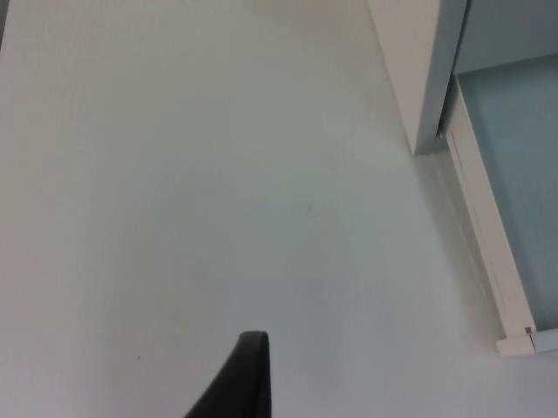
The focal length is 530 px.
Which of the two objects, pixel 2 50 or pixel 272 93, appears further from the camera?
pixel 2 50

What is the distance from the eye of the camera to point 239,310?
41.5 cm

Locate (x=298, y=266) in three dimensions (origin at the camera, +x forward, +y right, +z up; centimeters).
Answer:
(42.3, 1.3, -3.8)

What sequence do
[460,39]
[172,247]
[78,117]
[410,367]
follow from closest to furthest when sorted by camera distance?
1. [460,39]
2. [410,367]
3. [172,247]
4. [78,117]

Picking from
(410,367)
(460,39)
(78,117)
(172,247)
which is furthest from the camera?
(78,117)

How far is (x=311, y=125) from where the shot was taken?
1.555ft

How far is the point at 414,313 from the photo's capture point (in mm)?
395

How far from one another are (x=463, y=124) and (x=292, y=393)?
23.1 centimetres

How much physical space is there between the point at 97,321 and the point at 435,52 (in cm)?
31.8

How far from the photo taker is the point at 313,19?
52.3 cm

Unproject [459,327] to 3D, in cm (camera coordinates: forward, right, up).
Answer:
(38.6, 12.7, -7.9)

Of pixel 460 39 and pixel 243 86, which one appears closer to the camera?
pixel 460 39

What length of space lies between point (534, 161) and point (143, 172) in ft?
1.08

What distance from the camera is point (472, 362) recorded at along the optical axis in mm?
376

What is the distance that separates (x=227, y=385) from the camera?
0.09 meters

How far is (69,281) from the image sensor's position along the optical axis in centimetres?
44.6

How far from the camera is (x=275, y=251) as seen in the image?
431 millimetres

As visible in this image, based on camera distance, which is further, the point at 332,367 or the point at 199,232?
the point at 199,232

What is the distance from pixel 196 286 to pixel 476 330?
213 millimetres

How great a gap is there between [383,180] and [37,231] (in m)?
0.30

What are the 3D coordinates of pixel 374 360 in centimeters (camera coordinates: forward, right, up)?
(38.6, 6.6, -10.2)

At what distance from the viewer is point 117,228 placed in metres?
0.46

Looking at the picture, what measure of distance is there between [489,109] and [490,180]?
0.06m
